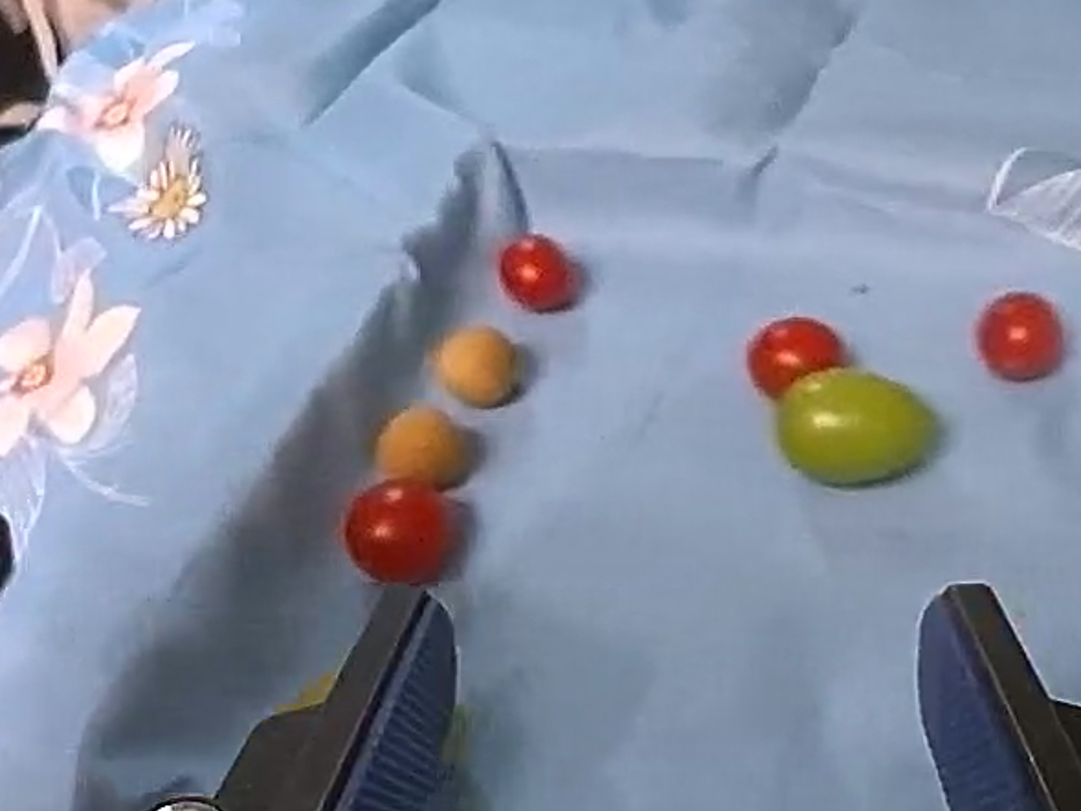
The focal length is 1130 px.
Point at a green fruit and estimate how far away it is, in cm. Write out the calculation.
Position in the image: (841, 422)
Edges: (775, 428), (936, 428)
Size in pixels = 936 - 775 = 161 px
Physical size ≈ 4.6 cm
Depth = focal length · physical size / size in pixels = 1130 · 4.6 / 161 = 32.3 cm
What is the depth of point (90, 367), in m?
0.40
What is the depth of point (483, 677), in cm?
29.2
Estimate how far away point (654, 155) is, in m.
0.41
